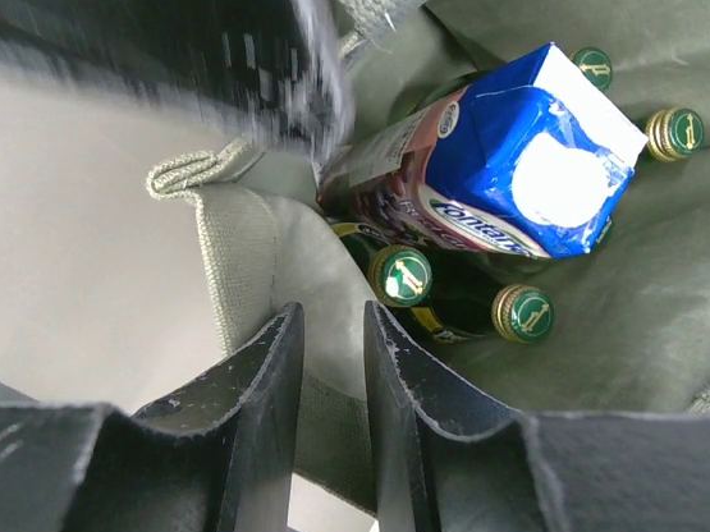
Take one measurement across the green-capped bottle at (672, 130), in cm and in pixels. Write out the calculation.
Actual size ≈ 2.8 cm
Opposite edges: (666, 110), (682, 159)
Size in the image = sqrt((682 - 666)^2 + (159 - 110)^2) = 52 px
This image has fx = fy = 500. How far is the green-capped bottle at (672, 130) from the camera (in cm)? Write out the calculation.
Distance = focal length * actual size / size in the image = 500 * 2.8 / 52 = 26.9 cm
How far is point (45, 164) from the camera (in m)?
0.35
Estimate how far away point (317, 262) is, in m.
0.16
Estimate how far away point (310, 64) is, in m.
0.08
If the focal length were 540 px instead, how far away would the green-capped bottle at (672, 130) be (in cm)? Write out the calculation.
Distance = focal length * actual size / size in the image = 540 * 2.8 / 52 = 29.1 cm
